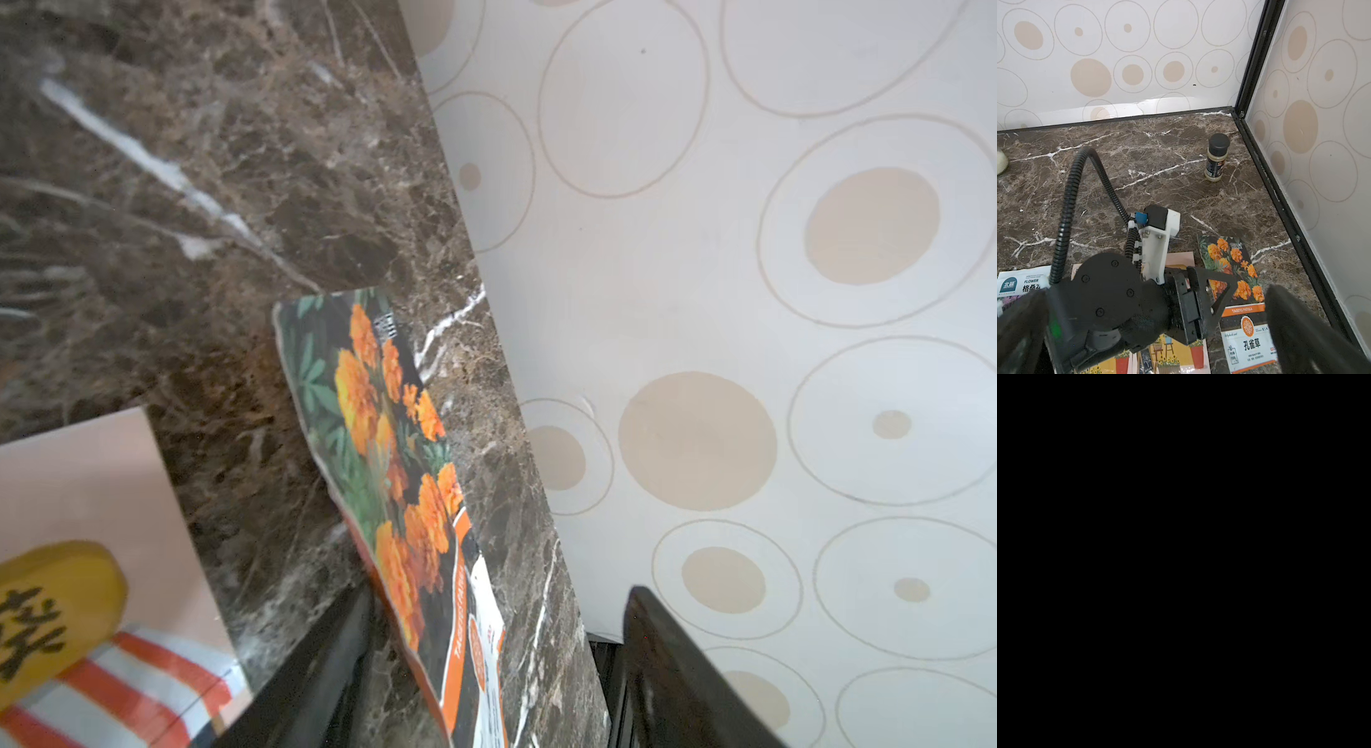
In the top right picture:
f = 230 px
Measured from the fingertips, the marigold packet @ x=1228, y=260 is 36 cm away.
